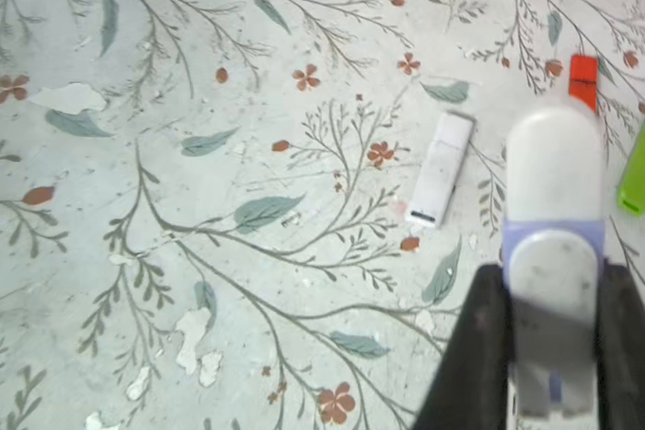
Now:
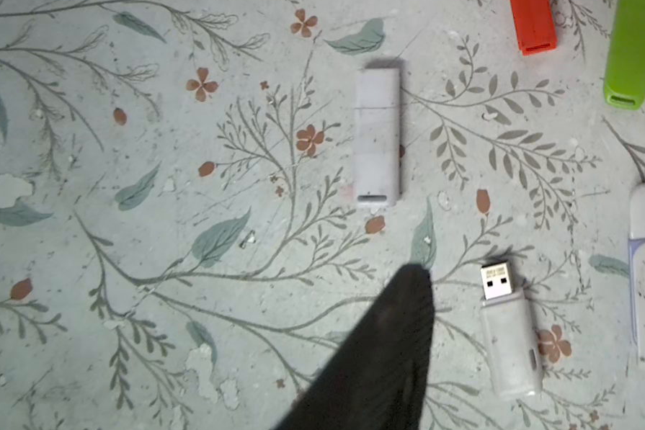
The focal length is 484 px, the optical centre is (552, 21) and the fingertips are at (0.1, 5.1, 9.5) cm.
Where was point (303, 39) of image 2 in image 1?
[404, 75]
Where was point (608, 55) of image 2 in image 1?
[624, 171]
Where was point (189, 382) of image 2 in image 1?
[171, 344]
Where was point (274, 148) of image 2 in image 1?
[347, 149]
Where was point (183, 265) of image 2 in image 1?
[219, 224]
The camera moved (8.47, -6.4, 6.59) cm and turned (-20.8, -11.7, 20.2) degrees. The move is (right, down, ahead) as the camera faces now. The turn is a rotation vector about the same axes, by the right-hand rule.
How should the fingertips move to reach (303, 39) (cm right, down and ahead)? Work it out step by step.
Match in image 1: (404, 75)
Lens distortion: small
Without the rotation = (404, 75) rotated by (20.8, 11.7, -20.2) degrees = (501, -69)
Parallax in x = 501 − 303 = 198 px
Pixels from centre = 501 − 552 = -51 px
Depth = (focal length × move right − pixels from centre × move ahead) / parallax = (484 × 8.47 − (-51) × 6.59) / 198 = (4099.48 − (-336.09)) / 198 = 4435.57 / 198 = 22.4 cm
Right of the camera = (x − centre x) × depth / focal length = (303 − 552) × 22.4 / 484 = -11.5 cm
Down from the camera = (y − centre y) × depth / focal length = (39 − 21) × 22.4 / 484 = 0.8 cm
From the fingertips = (right, down, depth) − fingertips = (-11.5, 0.8, 22.4) − (0.1, 5.1, 9.5) = (-11.6, -4.3, 12.9) cm
Between the fingers? no
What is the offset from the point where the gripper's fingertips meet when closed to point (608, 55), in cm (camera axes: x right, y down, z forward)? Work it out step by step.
Match in image 1: (624, 171)
Lens distortion: small
Without the rotation = (624, 171) rotated by (20.8, 11.7, -20.2) degrees = (743, -55)
Parallax in x = 743 − 608 = 135 px
Pixels from centre = 743 − 552 = 191 px
Depth = (focal length × move right − pixels from centre × move ahead) / parallax = (484 × 8.47 − 191 × 6.59) / 135 = (4099.48 − 1258.69) / 135 = 2840.79 / 135 = 21.0 cm
Right of the camera = (x − centre x) × depth / focal length = (608 − 552) × 21.0 / 484 = 2.4 cm
Down from the camera = (y − centre y) × depth / focal length = (55 − 21) × 21.0 / 484 = 1.5 cm
From the fingertips = (right, down, depth) − fingertips = (2.4, 1.5, 21.0) − (0.1, 5.1, 9.5) = (2.3, -3.6, 11.5) cm
Between the fingers? no
